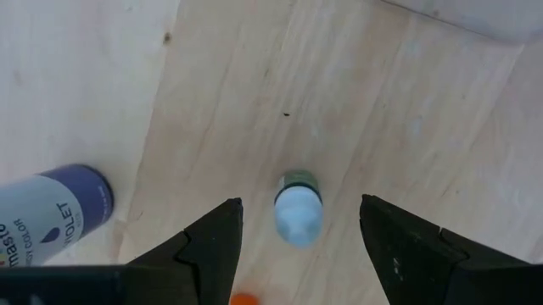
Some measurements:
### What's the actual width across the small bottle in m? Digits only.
0.017

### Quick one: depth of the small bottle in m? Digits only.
0.093

